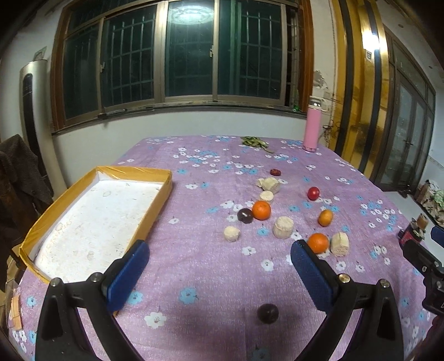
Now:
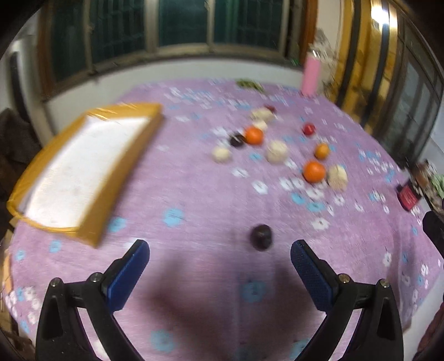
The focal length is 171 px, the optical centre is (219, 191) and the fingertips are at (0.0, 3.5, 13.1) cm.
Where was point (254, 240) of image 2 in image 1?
[262, 316]
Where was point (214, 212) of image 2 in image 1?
[225, 291]
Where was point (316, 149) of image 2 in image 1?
[320, 215]
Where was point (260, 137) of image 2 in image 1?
[267, 211]
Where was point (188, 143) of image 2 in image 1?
[198, 217]
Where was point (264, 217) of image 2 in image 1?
[271, 294]
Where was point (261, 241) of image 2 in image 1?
[268, 317]
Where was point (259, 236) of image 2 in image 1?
[266, 313]
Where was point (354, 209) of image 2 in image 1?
[355, 271]
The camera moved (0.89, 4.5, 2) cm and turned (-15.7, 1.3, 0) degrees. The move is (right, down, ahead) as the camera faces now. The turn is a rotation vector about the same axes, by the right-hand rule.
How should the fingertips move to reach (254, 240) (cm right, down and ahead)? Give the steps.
In image 1: (262, 316)
Lens distortion: too large to triangulate
Depth: about 15.2 cm
Right of the camera: about 3.3 cm
Down from the camera: about 4.6 cm
Offset = (right, down, depth) - fingertips = (3.3, 4.6, 15.2) - (0.0, 3.5, 13.1) = (3.3, 1.1, 2.1) cm
Between the fingers? no
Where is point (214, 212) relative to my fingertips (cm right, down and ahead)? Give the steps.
In image 1: (225, 291)
Lens distortion: too large to triangulate
Depth: about 18.7 cm
Right of the camera = (x - centre x) * depth / focal length = (214 - 219) * 18.7 / 171 = -0.5 cm
Down from the camera = (y - centre y) * depth / focal length = (212 - 191) * 18.7 / 171 = 2.3 cm
Offset = (right, down, depth) - fingertips = (-0.5, 2.3, 18.7) - (0.0, 3.5, 13.1) = (-0.5, -1.2, 5.6) cm
Between the fingers? no
